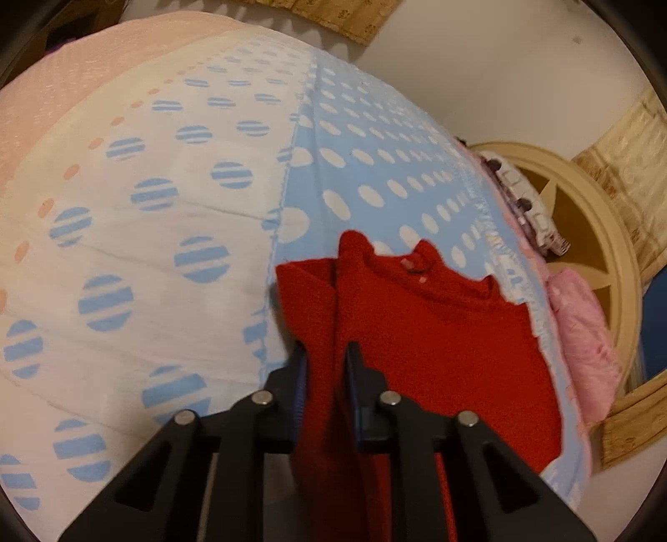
3D dist the spot at pixel (x=121, y=203) to the spot at pixel (x=268, y=146)	5.1 inches
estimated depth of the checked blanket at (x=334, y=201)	not found
measured depth of the spot at pixel (x=253, y=247)	5.6 inches
the red sweater at (x=438, y=334) observed depth	7.0 inches
the bedspread at (x=354, y=138) camera depth	11.4 inches
